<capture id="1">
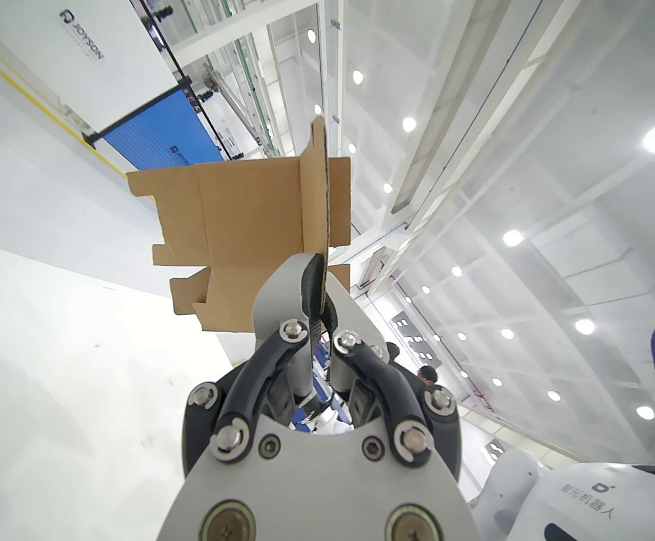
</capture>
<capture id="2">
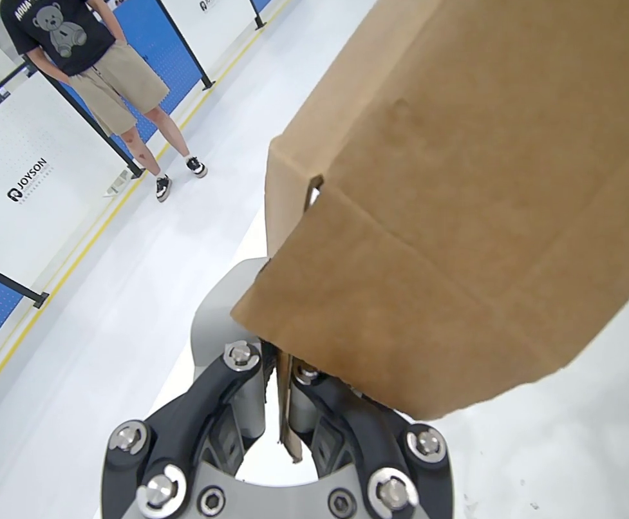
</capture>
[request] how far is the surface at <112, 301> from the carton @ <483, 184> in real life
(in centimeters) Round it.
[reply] 214
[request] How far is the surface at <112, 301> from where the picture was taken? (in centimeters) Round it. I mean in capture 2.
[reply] 175
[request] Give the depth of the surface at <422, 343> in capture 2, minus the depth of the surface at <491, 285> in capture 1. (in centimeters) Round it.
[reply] -418
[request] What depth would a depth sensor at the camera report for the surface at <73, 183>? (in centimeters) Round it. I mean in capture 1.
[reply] 166
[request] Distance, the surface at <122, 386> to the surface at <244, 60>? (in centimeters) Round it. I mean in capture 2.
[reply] 360
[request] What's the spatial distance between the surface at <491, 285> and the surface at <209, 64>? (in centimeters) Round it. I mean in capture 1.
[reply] 683
